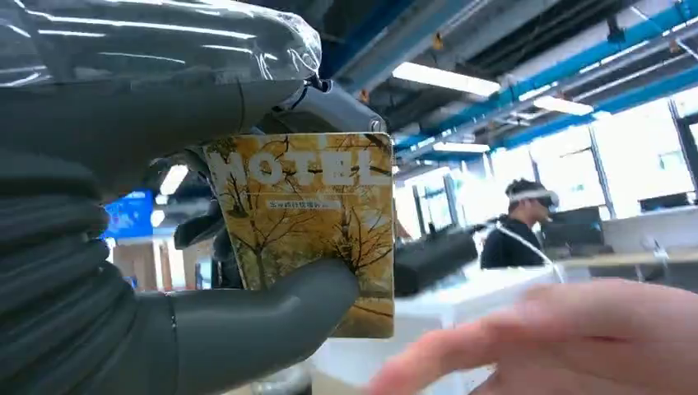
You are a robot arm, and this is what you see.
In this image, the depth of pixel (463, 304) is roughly 12 inches.
